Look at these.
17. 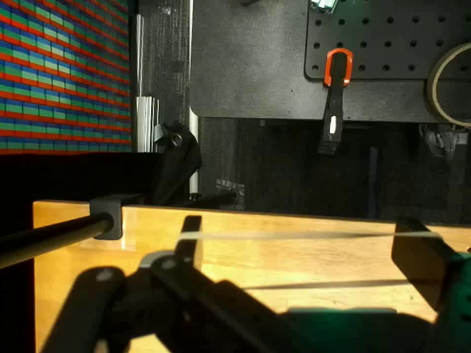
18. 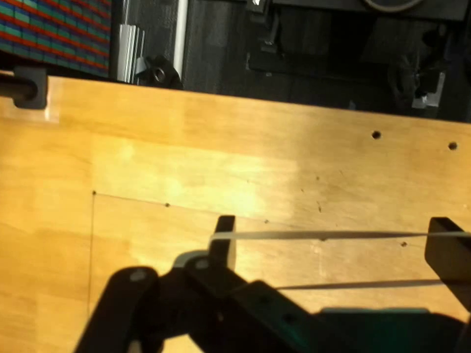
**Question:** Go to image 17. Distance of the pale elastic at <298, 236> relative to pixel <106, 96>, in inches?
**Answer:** 37.5 inches

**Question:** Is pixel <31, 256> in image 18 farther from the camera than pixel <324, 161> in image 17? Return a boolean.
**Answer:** False

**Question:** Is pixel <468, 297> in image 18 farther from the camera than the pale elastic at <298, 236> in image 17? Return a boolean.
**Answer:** False

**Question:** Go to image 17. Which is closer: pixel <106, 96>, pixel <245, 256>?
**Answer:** Pixel <245, 256>

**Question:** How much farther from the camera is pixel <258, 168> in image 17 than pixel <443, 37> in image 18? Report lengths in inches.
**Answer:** 38.2 inches

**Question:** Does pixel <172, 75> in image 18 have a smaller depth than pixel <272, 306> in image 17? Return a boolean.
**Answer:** False

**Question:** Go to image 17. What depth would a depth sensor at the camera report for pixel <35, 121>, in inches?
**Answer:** 33.7 inches

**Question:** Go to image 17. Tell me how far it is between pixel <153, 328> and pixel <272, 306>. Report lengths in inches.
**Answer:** 13.9 inches

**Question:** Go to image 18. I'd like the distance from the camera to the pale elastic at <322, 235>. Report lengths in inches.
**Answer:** 16.2 inches

